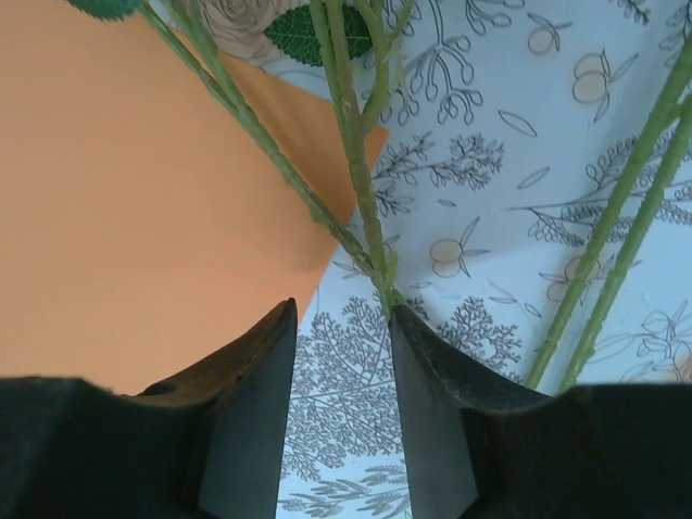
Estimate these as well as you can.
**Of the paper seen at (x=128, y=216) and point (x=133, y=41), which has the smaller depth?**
The closer one is point (x=133, y=41).

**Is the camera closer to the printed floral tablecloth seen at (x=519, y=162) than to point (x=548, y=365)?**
Yes.

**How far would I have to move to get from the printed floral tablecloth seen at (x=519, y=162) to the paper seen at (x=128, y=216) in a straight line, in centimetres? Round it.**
approx 14 centimetres

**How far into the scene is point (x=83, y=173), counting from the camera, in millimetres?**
It's 153 millimetres away.

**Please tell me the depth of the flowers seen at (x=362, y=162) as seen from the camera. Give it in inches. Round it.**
I'd say 5 inches.

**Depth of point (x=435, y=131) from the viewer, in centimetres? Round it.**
About 13 centimetres from the camera.

